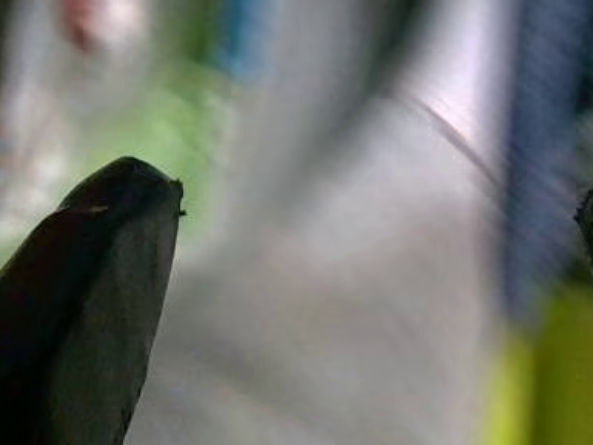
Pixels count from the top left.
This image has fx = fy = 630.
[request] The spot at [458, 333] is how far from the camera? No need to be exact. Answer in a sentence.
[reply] The spot at [458, 333] lies at roughly 141 millimetres from the camera.
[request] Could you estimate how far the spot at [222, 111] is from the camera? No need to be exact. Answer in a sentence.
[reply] The range from the camera to the spot at [222, 111] is 200 millimetres.
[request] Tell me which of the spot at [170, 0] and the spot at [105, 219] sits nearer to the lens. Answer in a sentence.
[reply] For the spot at [170, 0] versus the spot at [105, 219], closer to the camera is the spot at [105, 219].
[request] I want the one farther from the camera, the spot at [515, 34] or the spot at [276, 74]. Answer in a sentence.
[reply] Given the spot at [515, 34] and the spot at [276, 74], the farther one from the lens is the spot at [276, 74].
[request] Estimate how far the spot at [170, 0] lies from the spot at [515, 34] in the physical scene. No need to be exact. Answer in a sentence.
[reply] distance from the spot at [515, 34] to the spot at [170, 0] is roughly 112 millimetres
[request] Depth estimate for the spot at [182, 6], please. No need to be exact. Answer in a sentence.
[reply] The estimated depth of the spot at [182, 6] from the camera is 201 millimetres.
